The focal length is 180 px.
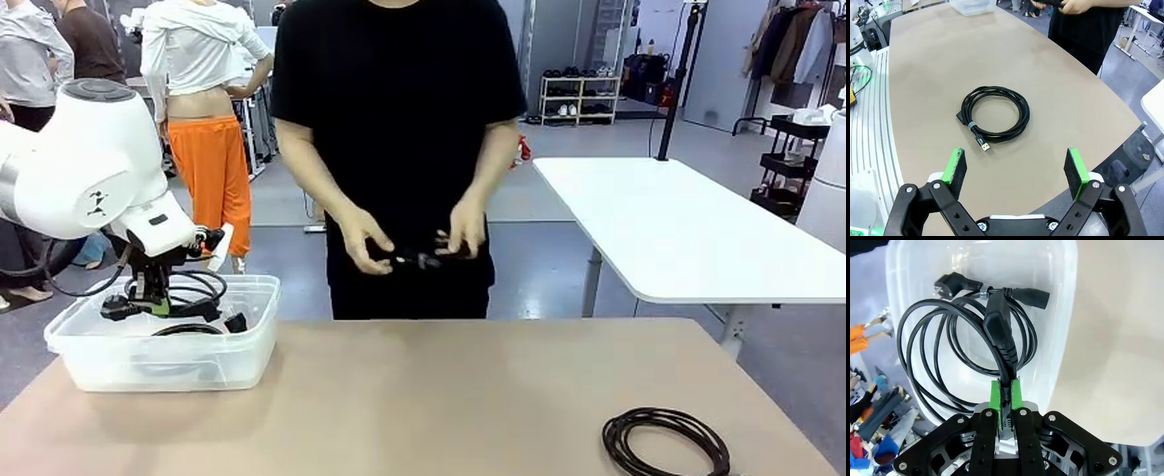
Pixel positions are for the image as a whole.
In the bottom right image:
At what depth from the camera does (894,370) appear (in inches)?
86.30

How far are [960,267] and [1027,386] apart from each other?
9.28 inches

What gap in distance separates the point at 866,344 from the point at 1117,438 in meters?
2.120

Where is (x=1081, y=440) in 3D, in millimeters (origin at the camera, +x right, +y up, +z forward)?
(41, -44, 85)

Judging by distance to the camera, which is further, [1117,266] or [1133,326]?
[1133,326]

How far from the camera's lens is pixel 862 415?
82.76 inches

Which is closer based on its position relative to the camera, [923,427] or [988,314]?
[988,314]

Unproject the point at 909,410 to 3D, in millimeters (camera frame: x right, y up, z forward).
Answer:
(-1673, -844, 2647)

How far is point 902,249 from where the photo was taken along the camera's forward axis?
0.157 metres

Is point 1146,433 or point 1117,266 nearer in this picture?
point 1117,266

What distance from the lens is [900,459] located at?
7.1 cm

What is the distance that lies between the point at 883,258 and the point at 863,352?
6.096ft

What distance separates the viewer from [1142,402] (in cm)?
27.8

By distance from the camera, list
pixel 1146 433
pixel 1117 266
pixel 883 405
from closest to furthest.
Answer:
pixel 1117 266 < pixel 1146 433 < pixel 883 405

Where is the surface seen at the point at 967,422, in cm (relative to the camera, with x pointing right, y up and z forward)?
(-2.4, -3.8, 10.3)

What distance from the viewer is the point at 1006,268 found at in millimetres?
226

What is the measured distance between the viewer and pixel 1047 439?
0.103 m

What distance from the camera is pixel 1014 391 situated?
13.4 centimetres

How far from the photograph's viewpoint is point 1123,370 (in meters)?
0.259

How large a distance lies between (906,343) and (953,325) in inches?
3.51

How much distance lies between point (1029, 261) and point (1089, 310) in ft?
0.353

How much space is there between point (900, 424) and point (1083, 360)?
10.259ft

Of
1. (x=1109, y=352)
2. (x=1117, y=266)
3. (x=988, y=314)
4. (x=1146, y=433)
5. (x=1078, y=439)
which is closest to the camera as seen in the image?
(x=1078, y=439)
